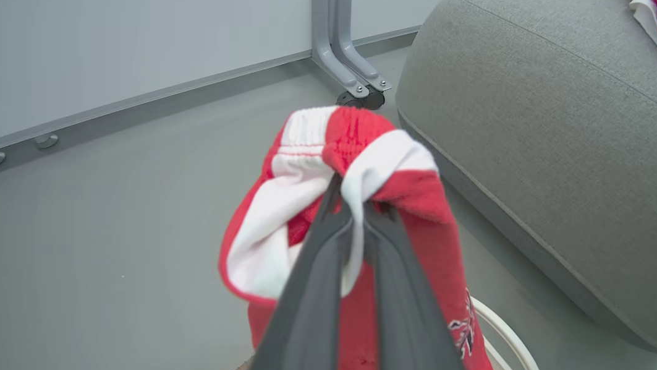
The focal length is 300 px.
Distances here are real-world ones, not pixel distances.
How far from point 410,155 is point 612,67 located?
14.36 inches

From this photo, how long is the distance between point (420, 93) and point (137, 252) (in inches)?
20.44

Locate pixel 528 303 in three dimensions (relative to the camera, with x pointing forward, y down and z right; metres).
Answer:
(0.473, 0.190, 0.318)

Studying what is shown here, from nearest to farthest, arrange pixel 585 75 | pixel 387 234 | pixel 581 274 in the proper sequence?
1. pixel 387 234
2. pixel 585 75
3. pixel 581 274

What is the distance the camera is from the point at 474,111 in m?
0.409

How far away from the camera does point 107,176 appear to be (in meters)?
0.574

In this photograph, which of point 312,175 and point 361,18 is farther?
point 361,18

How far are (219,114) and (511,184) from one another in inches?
23.34

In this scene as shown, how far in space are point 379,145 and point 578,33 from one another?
39.2cm

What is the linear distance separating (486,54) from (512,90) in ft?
0.195

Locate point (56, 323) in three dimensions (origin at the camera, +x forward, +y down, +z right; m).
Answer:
(0.431, 0.188, -0.369)

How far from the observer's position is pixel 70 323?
17.02 inches

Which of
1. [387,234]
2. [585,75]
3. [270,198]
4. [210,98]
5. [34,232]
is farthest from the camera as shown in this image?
[210,98]

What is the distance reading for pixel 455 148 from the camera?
468 millimetres

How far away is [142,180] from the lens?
57.3cm

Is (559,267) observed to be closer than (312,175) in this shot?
No

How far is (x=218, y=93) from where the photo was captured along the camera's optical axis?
0.724m

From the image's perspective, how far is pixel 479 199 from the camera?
480 mm

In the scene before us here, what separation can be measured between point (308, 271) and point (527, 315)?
0.539 meters

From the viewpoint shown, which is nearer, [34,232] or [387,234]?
[387,234]

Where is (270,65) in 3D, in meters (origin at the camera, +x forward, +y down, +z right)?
(0.707, -0.282, -0.137)

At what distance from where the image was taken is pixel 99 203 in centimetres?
54.0

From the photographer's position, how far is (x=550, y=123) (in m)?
0.331
